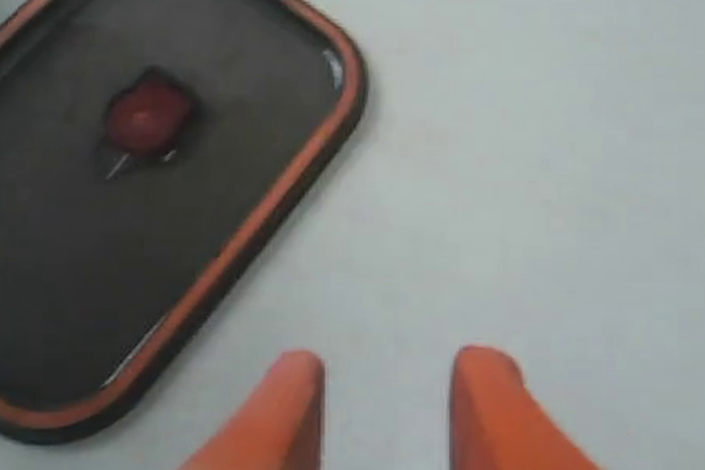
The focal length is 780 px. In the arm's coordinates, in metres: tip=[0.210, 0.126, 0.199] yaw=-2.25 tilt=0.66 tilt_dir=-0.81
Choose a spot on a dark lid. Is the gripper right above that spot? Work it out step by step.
Dark lid: at (65, 264)
Where the gripper would land: (330, 425)
Error right in the image ≈ -0.113 m
Error up in the image ≈ 0.063 m
Image right, in the arm's axes = (cos(yaw), sin(yaw)) = (cos(-2.25), sin(-2.25)) = (-0.628, -0.778)
Image up, in the arm's axes = (-sin(yaw), cos(yaw)) = (0.778, -0.628)
Move = error right × image right + error up × image up = -0.113 × (-0.628, -0.778) + 0.063 × (0.778, -0.628) = (0.120, 0.048) m
Goal = tip + move = (0.210, 0.126) + (0.120, 0.048) = (0.330, 0.174) m
Length of the move = √(0.120² + 0.048²) = 0.129 m
Lined up (within 0.02 m)? 0.129 ≥ 0.02, so no
